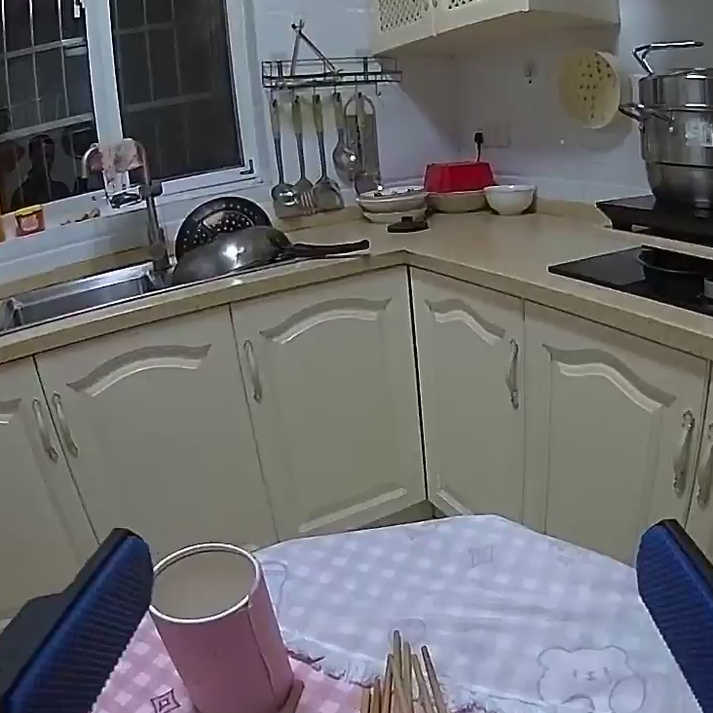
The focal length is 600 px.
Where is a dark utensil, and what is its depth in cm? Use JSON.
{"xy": [227, 214], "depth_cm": 149.5}
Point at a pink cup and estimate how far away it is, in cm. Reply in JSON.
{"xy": [233, 650], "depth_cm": 33.6}
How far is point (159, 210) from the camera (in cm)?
165.2
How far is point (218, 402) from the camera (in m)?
1.272
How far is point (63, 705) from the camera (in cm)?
7.0
